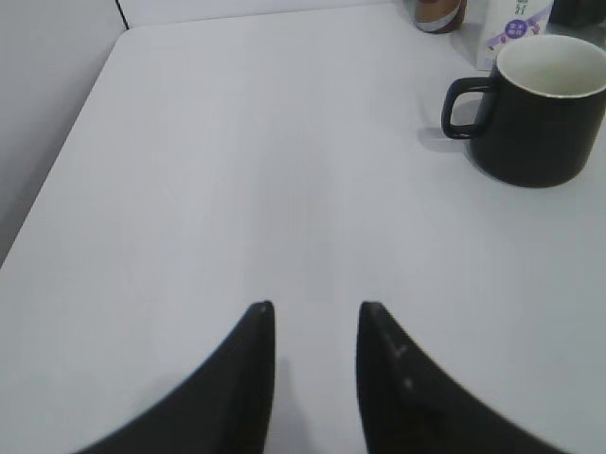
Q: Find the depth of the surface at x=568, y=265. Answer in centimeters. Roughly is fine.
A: About 32 centimeters.
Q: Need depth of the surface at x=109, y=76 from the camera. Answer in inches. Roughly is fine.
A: Around 21 inches.
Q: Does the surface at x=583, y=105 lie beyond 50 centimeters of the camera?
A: no
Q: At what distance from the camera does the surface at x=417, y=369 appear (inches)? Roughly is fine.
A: The depth is 3 inches.
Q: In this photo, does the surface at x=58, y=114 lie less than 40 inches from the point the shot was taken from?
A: yes
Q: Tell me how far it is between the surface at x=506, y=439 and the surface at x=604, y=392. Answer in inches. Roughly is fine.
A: 10 inches
